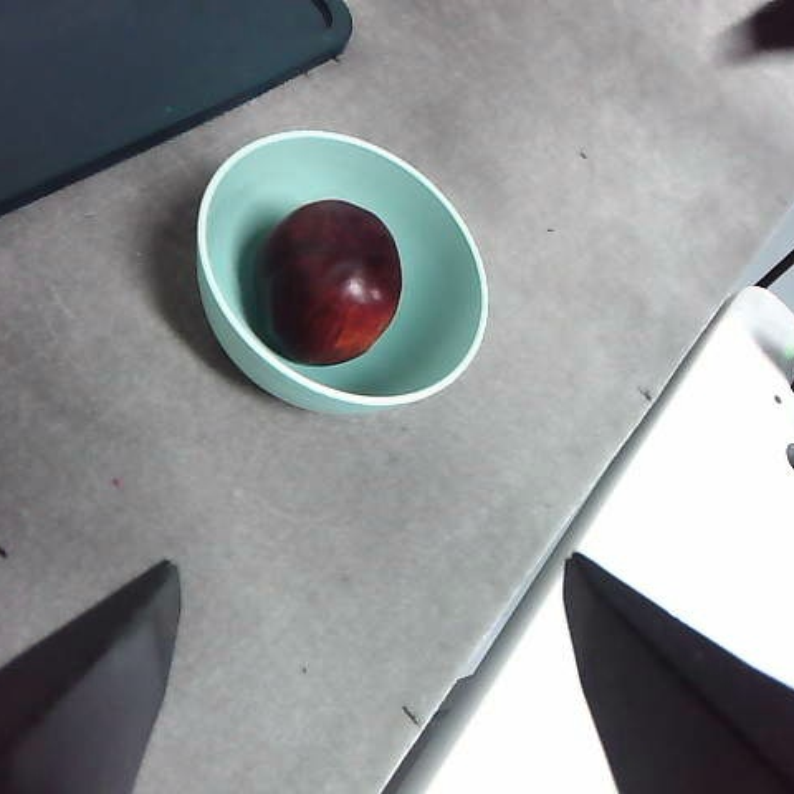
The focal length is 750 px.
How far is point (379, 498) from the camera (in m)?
0.319
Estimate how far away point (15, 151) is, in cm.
30.4
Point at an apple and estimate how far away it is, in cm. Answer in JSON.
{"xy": [331, 273], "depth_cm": 28.0}
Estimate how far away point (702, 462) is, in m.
0.408
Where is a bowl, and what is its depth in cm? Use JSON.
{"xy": [283, 172], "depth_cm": 31.6}
